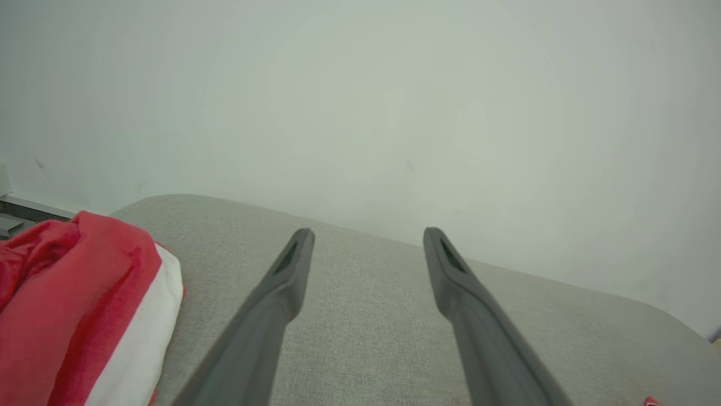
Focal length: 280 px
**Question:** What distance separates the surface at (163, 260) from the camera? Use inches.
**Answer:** The z-distance from the camera to the surface at (163, 260) is 8 inches.

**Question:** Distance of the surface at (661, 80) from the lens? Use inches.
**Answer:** The camera sees the surface at (661, 80) at a depth of 23 inches.

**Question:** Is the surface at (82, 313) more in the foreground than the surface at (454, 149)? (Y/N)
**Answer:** Y

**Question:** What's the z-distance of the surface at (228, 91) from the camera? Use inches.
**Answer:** The distance from the camera to the surface at (228, 91) is 22 inches.

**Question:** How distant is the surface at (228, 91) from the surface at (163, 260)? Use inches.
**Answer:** The 3D distance between the surface at (163, 260) and the surface at (228, 91) comes to 18 inches.

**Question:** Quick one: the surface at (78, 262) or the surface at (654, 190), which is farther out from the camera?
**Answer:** Of the surface at (654, 190) and the surface at (78, 262), the camera is farther from the surface at (654, 190).

